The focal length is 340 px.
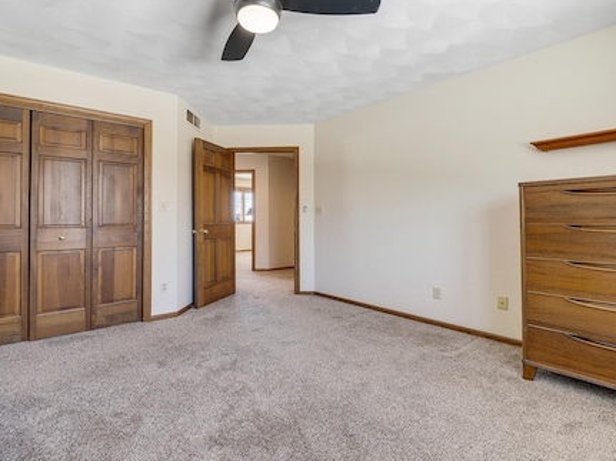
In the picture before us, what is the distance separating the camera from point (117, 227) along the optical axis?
10.5 ft

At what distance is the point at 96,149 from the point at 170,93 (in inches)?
35.6

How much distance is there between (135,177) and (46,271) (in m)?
1.10

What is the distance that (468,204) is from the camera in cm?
295

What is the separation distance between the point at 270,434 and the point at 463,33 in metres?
2.71

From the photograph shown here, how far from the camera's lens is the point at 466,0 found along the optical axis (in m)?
1.97

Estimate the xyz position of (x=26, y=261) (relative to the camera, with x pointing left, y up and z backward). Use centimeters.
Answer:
(232, -26, -279)

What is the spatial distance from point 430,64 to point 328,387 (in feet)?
8.49

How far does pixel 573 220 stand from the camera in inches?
75.0

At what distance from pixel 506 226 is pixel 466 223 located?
0.32 meters

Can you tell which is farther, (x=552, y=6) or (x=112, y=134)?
(x=112, y=134)

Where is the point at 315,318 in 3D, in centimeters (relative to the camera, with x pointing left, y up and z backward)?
(-7, -89, -343)

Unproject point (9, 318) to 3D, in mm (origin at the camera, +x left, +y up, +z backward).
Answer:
(2395, -709, -2726)

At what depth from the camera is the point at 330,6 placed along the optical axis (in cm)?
171

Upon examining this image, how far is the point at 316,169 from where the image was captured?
4.43 metres

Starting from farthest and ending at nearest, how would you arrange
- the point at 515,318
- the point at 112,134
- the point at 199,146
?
the point at 199,146 > the point at 112,134 > the point at 515,318

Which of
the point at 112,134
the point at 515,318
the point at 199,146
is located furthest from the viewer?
the point at 199,146

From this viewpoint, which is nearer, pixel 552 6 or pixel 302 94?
pixel 552 6

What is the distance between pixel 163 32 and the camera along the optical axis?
2305 mm

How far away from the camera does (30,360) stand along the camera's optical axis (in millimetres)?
2408

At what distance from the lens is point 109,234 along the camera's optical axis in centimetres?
316

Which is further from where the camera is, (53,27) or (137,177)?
(137,177)

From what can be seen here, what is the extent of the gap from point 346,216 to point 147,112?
240cm
